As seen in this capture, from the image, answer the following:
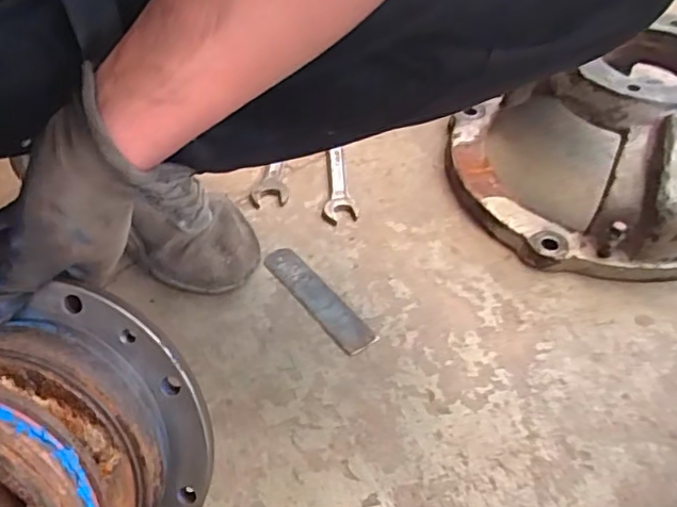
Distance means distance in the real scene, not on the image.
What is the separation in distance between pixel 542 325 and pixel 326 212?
10.04 inches

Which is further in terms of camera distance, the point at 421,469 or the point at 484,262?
the point at 484,262

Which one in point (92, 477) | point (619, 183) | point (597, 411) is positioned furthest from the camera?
point (619, 183)

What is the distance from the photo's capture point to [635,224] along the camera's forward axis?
0.670m

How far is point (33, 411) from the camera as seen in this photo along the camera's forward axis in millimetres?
324

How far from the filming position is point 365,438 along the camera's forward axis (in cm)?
57.0

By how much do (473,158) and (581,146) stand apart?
133 millimetres

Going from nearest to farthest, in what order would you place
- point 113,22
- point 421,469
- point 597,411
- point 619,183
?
1. point 113,22
2. point 421,469
3. point 597,411
4. point 619,183

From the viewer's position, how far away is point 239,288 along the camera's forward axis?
2.183 feet

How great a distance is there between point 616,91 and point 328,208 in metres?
0.297

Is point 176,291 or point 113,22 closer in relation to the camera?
point 113,22

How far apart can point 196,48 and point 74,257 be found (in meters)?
0.145

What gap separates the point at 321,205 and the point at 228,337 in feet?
0.688

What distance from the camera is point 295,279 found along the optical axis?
2.225 ft

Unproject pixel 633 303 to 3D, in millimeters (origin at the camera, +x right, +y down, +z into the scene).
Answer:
(278, 51, 678)

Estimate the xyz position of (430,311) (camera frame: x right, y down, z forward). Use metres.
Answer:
(0.088, 0.060, 0.669)

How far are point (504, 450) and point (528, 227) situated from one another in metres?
0.248

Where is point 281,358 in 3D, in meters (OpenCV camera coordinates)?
(-0.057, 0.103, 0.617)

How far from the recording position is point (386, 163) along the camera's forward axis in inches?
32.23

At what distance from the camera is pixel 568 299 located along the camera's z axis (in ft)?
2.254

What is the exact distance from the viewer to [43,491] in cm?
30.1

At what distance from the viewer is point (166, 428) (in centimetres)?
41.8

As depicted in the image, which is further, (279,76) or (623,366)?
(623,366)
